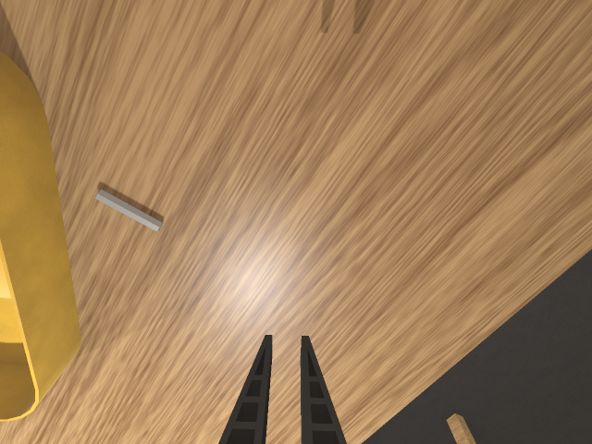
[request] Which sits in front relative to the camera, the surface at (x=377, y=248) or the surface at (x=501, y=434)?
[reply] The surface at (x=377, y=248).
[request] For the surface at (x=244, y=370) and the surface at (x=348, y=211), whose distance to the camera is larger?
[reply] The surface at (x=244, y=370).
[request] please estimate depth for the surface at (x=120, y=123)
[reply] 0.217 m.
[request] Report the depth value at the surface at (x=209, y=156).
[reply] 0.227 m.
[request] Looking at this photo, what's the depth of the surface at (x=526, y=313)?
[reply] 1.386 m.
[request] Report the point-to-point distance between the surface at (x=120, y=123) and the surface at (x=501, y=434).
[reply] 2.312 m.
